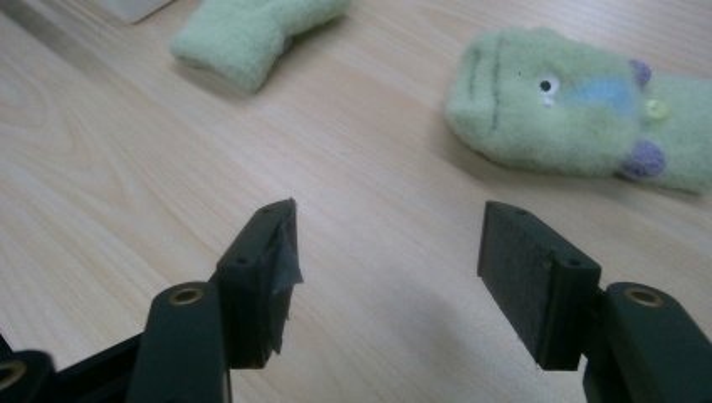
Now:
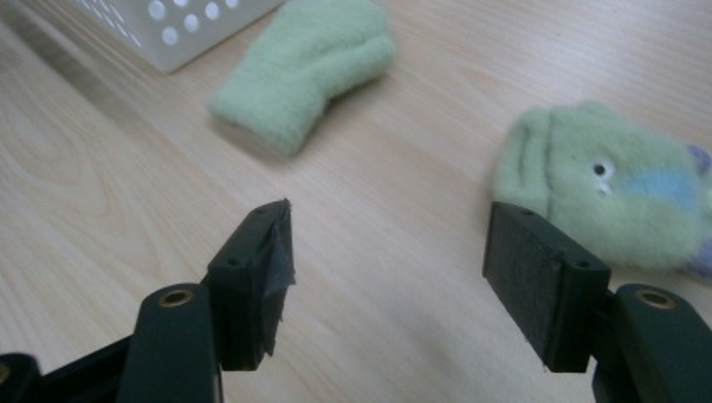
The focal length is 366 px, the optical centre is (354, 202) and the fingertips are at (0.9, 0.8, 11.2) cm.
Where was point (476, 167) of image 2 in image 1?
[430, 95]
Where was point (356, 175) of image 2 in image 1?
[316, 107]
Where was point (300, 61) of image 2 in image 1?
[259, 0]
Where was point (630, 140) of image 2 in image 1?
[573, 54]
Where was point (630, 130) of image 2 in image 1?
[573, 45]
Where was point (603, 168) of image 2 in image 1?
[549, 84]
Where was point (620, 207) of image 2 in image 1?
[562, 115]
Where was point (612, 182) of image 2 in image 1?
[556, 96]
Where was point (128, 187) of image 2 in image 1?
[94, 127]
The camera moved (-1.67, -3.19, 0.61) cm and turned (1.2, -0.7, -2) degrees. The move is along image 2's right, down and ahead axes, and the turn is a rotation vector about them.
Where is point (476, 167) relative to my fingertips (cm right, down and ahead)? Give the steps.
In image 1: (430, 95)
Lens distortion: small
Corrected for the turn = (430, 95) rotated by (-1.2, 0.7, 2) degrees = (438, 106)
Shift in y = 106 - 167 = -61 px
Pixels from centre = 106 - 202 = -96 px
Depth = (focal length × move down - pixels from centre × move ahead) / shift = (366 × (-3.19) - (-96) × 0.61) / (-61) = (-1167.54 - (-58.56)) / (-61) = -1108.98 / (-61) = 18.2 cm
Right of the camera = (x - centre x) × depth / focal length = (476 - 354) × 18.2 / 366 = 6.1 cm
Down from the camera = (y - centre y) × depth / focal length = (167 - 202) × 18.2 / 366 = -1.7 cm
Offset = (right, down, depth) - fingertips = (6.1, -1.7, 18.2) - (0.9, 0.8, 11.2) = (5.2, -2.5, 7.0) cm
If I closed now, would that point be between the fingertips? no
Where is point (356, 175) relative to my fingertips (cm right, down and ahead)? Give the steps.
In image 1: (316, 107)
Lens distortion: small
Corrected for the turn = (316, 107) rotated by (-1.2, 0.7, 2) degrees = (324, 114)
Shift in y = 114 - 175 = -61 px
Pixels from centre = 114 - 202 = -88 px
Depth = (focal length × move down - pixels from centre × move ahead) / shift = (366 × (-3.19) - (-88) × 0.61) / (-61) = (-1167.54 - (-53.68)) / (-61) = -1113.86 / (-61) = 18.3 cm
Right of the camera = (x - centre x) × depth / focal length = (356 - 354) × 18.3 / 366 = 0.1 cm
Down from the camera = (y - centre y) × depth / focal length = (175 - 202) × 18.3 / 366 = -1.4 cm
Offset = (right, down, depth) - fingertips = (0.1, -1.4, 18.3) - (0.9, 0.8, 11.2) = (-0.8, -2.2, 7.1) cm
If I closed now, would that point be between the fingertips? no
